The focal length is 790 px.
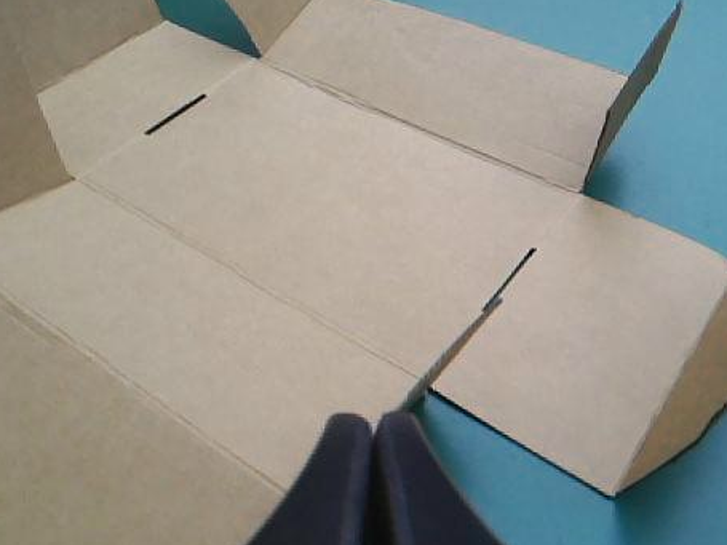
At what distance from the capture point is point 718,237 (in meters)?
0.48

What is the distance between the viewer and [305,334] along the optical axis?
1.408ft

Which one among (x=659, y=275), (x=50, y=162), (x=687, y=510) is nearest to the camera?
(x=687, y=510)

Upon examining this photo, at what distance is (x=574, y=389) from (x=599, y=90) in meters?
0.26

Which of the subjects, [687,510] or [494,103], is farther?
[494,103]

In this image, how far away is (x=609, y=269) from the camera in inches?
18.05

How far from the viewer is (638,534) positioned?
0.36 metres

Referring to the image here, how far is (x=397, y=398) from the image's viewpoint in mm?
402

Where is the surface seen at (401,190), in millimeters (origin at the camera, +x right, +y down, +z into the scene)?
(25, -52, 506)

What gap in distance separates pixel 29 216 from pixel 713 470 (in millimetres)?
406

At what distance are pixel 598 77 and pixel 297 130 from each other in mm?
222

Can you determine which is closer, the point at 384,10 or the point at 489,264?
the point at 489,264

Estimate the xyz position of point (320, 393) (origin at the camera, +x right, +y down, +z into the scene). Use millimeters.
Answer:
(-22, 62, 404)

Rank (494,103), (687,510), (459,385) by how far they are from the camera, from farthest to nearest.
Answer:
(494,103) > (459,385) > (687,510)

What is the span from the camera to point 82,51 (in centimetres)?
59.8

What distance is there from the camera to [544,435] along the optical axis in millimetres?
389

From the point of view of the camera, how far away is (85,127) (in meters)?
0.55

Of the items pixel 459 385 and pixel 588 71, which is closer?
pixel 459 385

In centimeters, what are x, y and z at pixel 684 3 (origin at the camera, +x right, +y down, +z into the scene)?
(26.5, -22.1, 65.3)

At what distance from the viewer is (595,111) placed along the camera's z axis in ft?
1.83

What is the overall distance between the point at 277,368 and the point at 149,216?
14.3 cm

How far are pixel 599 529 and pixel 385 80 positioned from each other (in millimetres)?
354

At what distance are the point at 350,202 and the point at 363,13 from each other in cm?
19.6
